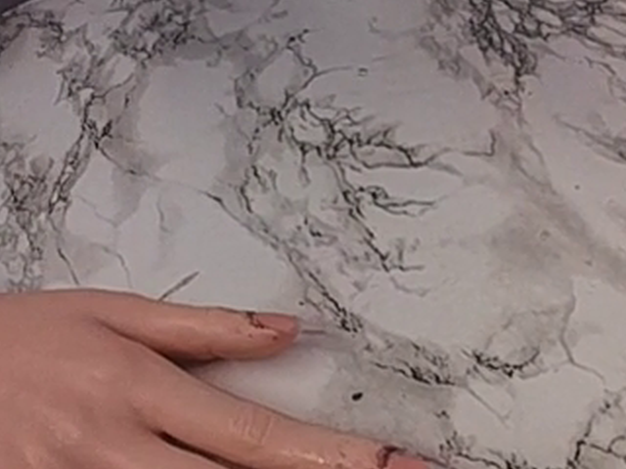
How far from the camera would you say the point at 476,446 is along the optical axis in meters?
0.17

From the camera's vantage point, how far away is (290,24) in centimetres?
37.9

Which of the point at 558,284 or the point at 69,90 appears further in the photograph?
the point at 69,90

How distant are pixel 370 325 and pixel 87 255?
123mm

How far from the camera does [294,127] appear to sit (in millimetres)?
298

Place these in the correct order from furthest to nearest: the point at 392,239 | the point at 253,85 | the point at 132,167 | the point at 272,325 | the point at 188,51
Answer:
the point at 188,51
the point at 253,85
the point at 132,167
the point at 392,239
the point at 272,325

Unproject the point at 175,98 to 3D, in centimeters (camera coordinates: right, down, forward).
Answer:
(-7.3, -6.9, 34.2)

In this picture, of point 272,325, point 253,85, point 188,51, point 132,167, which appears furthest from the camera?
point 188,51

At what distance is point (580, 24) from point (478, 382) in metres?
0.22

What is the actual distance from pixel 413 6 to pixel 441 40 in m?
0.05

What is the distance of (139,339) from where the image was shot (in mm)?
197

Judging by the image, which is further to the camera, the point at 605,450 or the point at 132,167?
the point at 132,167

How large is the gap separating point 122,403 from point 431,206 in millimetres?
130

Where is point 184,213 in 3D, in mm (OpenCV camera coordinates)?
(-52, -8, 268)

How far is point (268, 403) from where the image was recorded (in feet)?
0.64

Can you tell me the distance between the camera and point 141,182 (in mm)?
293

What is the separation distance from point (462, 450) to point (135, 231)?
159mm

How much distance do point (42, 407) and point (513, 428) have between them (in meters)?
0.13

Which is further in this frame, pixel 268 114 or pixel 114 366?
pixel 268 114

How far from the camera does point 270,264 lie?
9.37 inches

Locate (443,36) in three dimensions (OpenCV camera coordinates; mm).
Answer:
(67, -103, 334)

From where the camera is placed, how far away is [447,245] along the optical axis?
0.23 m

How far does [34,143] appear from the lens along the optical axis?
1.125ft
